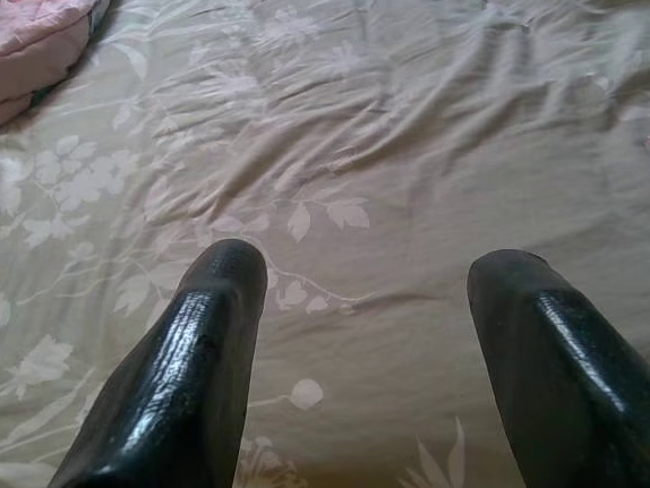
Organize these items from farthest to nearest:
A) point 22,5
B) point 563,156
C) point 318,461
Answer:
point 22,5
point 563,156
point 318,461

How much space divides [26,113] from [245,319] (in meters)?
0.640

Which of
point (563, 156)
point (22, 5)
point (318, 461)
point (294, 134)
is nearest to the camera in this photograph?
point (318, 461)

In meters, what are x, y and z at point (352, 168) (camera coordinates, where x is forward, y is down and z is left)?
(0.406, -0.068, -0.024)

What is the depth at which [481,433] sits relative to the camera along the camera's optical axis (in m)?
0.276

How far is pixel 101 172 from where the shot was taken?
1.596 feet

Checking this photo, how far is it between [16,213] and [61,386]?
22.4 cm

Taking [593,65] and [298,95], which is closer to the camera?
[593,65]

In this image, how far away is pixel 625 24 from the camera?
0.421 meters

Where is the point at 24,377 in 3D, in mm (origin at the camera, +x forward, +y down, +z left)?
(367, 108, 243)

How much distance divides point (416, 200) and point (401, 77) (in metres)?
0.160

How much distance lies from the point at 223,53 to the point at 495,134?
352 mm

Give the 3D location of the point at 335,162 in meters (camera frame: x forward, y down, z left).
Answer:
(0.414, -0.074, -0.009)

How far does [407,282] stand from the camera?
1.089ft

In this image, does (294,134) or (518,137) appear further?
(294,134)

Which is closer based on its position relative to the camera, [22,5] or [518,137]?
[518,137]

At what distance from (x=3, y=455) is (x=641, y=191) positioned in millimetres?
507

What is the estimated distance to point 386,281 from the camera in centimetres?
33.7

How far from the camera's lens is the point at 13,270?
17.16 inches

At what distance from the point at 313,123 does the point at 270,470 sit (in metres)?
0.310

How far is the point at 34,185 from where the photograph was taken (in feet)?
1.637

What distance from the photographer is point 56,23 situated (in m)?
0.585

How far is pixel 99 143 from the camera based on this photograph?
0.516m
